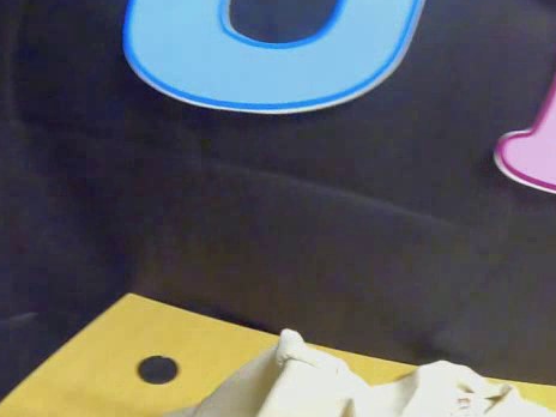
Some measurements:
> how much behind the spot at (477, 66) is the booth wall @ (374, 192)
In centimeters, please. Tell me briefly.
Approximately 8.0 cm.
> Depth comparison between the spot at (289, 221) and the spot at (505, 210): which is farther? Tell me briefly.
the spot at (289, 221)
> The spot at (314, 95) or the spot at (221, 316), which one's closer? Answer in a sentence.
I'd say the spot at (314, 95).
